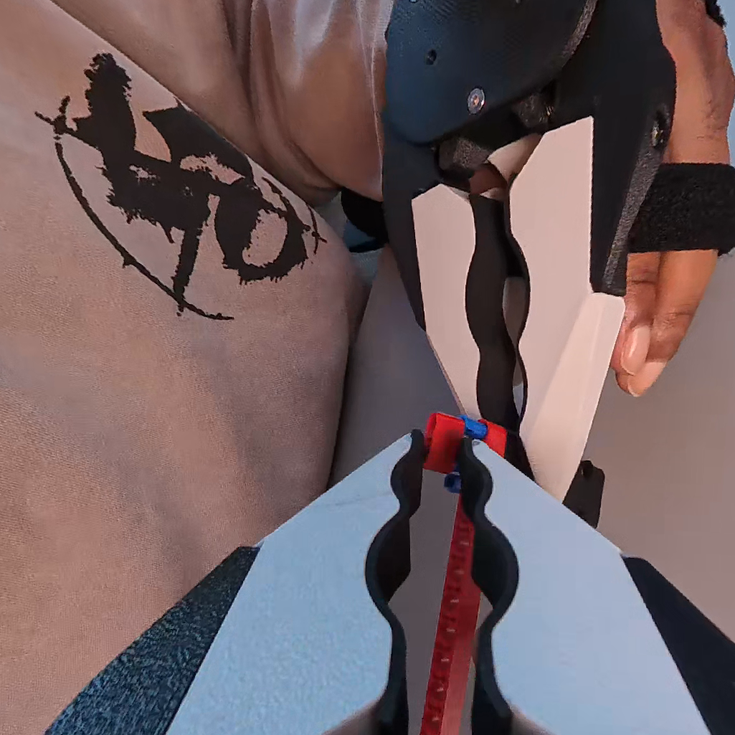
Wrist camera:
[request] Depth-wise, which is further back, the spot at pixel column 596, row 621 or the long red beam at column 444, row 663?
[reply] Of the spot at pixel column 596, row 621 and the long red beam at column 444, row 663, the more distant from the viewpoint is the long red beam at column 444, row 663.
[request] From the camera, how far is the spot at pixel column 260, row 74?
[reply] The spot at pixel column 260, row 74 lies at roughly 37.5 centimetres from the camera.
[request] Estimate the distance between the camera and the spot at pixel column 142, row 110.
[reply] The spot at pixel column 142, row 110 appears at a camera distance of 33.5 centimetres.
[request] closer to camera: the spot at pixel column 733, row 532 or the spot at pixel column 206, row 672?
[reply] Of the spot at pixel column 733, row 532 and the spot at pixel column 206, row 672, the one in front from the camera's view is the spot at pixel column 206, row 672.
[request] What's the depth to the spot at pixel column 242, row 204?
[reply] The spot at pixel column 242, row 204 is at a depth of 34.5 centimetres.
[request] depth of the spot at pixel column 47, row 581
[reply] The distance between the lens and the spot at pixel column 47, row 581 is 24.2 centimetres.
